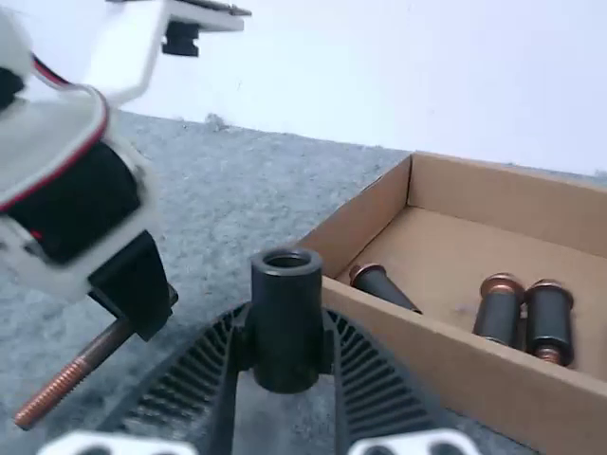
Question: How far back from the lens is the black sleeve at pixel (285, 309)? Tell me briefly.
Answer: Around 107 mm.

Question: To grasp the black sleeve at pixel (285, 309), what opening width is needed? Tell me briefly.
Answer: 20 mm, roughly.

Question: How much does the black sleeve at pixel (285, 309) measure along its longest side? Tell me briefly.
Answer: It's about 39 mm long.

